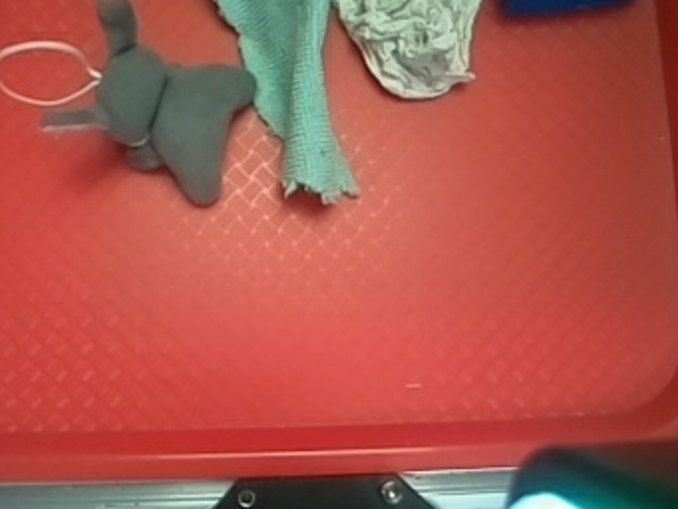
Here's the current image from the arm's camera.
The 3D distance between the red tray near <263, 402> and the teal cloth near <285, 46> comes to 15.0 cm.
From the viewpoint of this photo, the teal cloth near <285, 46> is 28.1 cm away.
The camera is separated from the red tray near <263, 402> by 27.5 cm.
The distance between the camera and the white paper near <410, 8> comes out to 27.6 cm.
The z-distance from the camera to the spot at <183, 142> is 26.1 cm.
From the camera's viewpoint, the closer of the spot at <607, 166> and the spot at <237, 446> is the spot at <237, 446>.
From the lens, the spot at <156, 484> is about 26.7 cm away.
